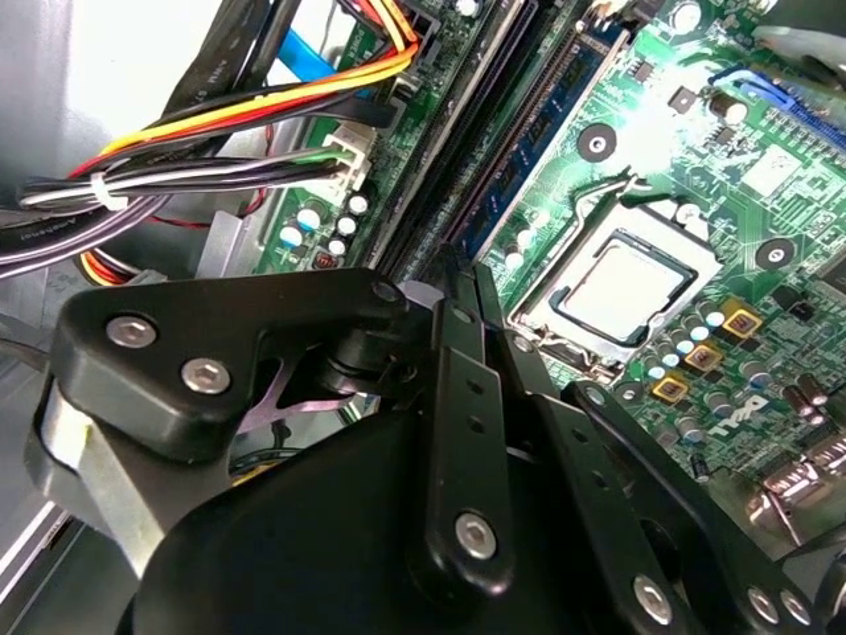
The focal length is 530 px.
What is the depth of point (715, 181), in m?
0.17
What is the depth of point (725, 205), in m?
0.17
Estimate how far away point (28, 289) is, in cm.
15.7
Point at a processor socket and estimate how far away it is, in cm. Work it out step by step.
Position in the image: (636, 263)
Edge pixels: (548, 353), (676, 203)
Size in pixels = √((676 - 548)² + (353 - 203)²) = 197 px
True size ≈ 7.0 cm
Depth = focal length · true size / size in pixels = 530 · 7.0 / 197 = 18.8 cm
